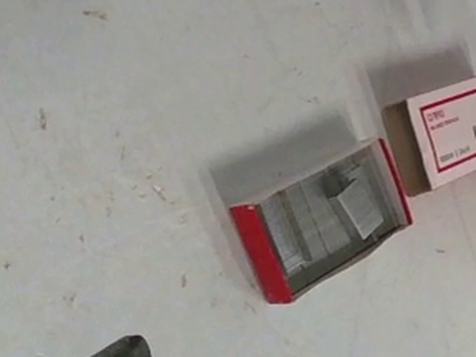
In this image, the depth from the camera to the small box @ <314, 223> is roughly 0.25 meters.
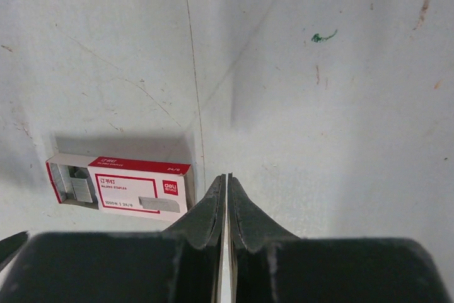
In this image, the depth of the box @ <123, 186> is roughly 0.18 meters.
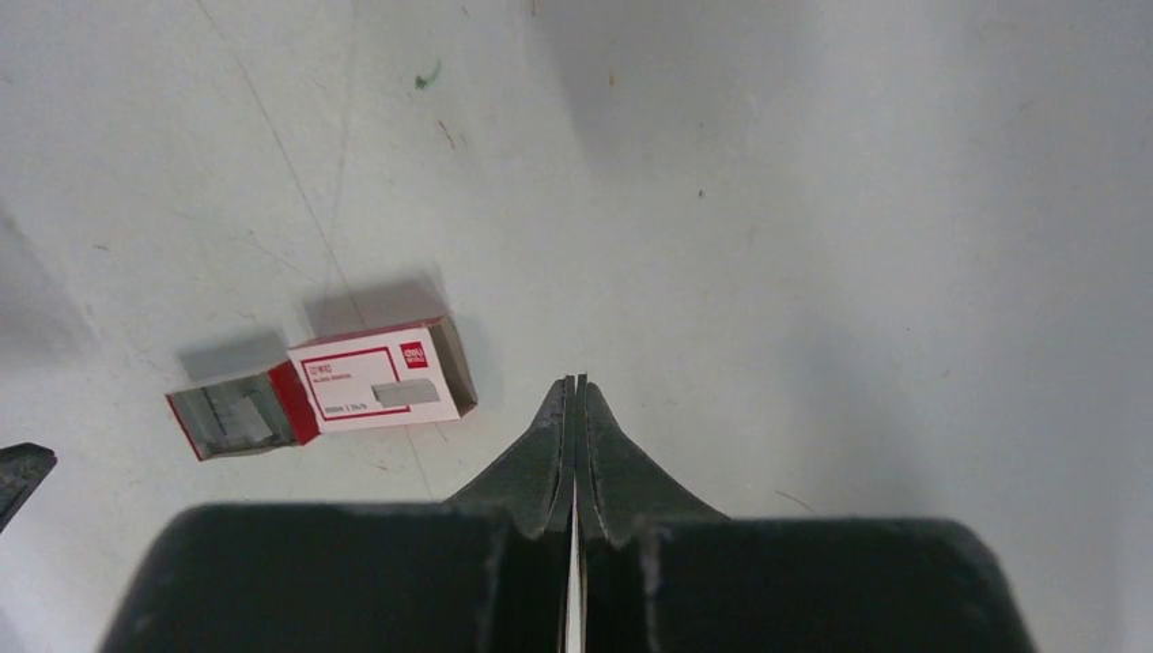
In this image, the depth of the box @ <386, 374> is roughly 0.22 meters.
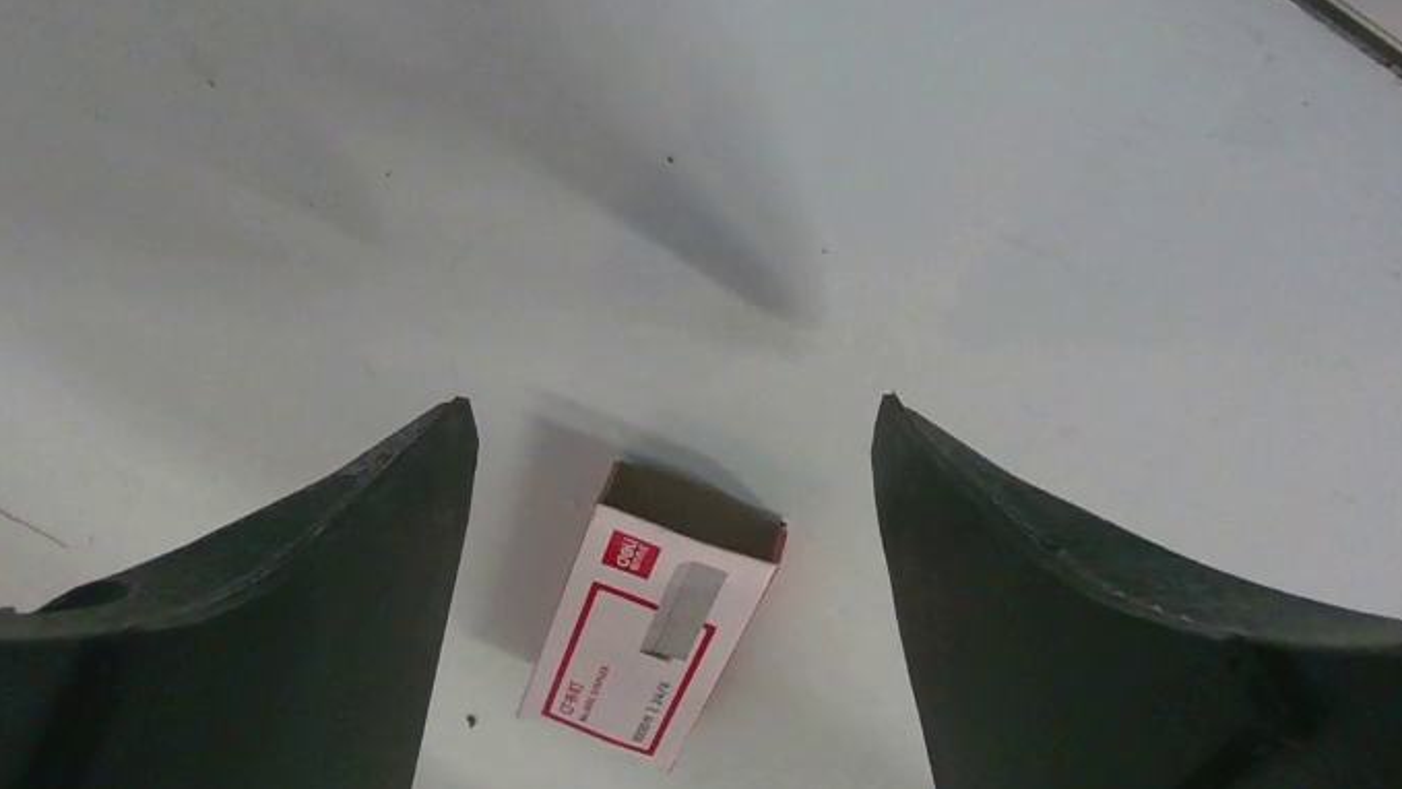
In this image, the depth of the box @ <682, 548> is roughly 0.17 meters.
